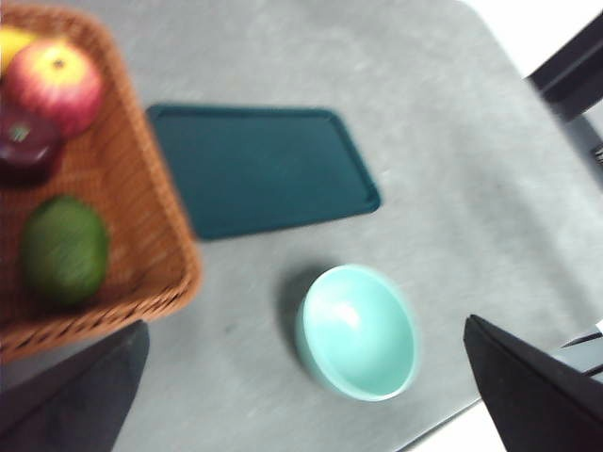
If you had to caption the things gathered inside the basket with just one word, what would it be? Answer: Produce
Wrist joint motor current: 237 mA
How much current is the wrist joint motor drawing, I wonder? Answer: 237 mA
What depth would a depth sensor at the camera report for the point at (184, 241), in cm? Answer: 32.6
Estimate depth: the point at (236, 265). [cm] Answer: 40.9
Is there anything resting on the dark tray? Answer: No, the tray is empty.
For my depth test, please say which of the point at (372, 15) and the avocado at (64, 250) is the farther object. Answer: point at (372, 15)
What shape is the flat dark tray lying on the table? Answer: It is a rectangle with rounded corners.
